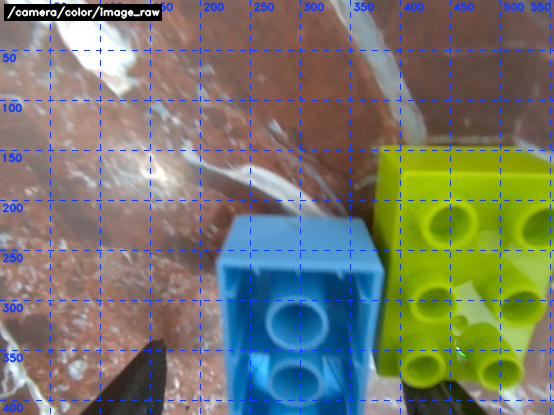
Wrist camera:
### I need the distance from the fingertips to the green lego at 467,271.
I'd put it at 5.9 cm.

